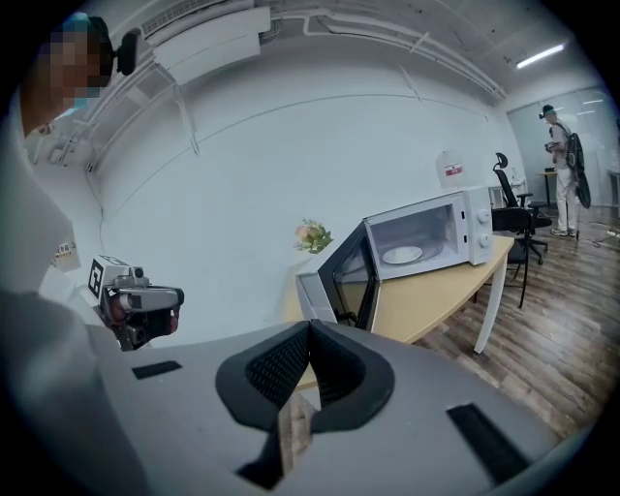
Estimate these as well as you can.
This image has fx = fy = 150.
I need to know if the spot at pixel (193, 244) is closer than 210 cm to the camera.
Yes.

For the log: distance between the spot at pixel (418, 140) and the spot at pixel (413, 126)? Tell me briefly.
Close to 18.9 cm.

The spot at pixel (413, 126) nearer to the lens than the spot at pixel (297, 308)?
No.

